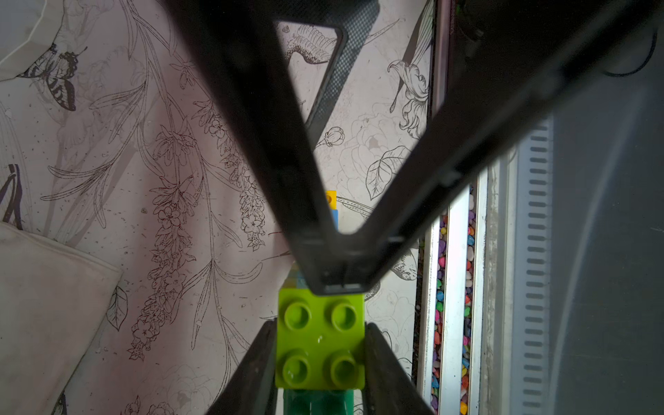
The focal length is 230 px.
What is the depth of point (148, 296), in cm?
23.3
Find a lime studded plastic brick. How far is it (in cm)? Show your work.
Pixel: (319, 323)
Edges: (277, 334), (364, 338)
Apparent span = √((364 − 277)² + (338 − 334)²) = 87 px
Real span ≈ 2.9 cm
Distance from the camera = focal length × real span ÷ apparent span = 230 × 2.9 ÷ 87 = 7.7 cm
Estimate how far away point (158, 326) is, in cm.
23.1
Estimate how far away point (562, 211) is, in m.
0.24
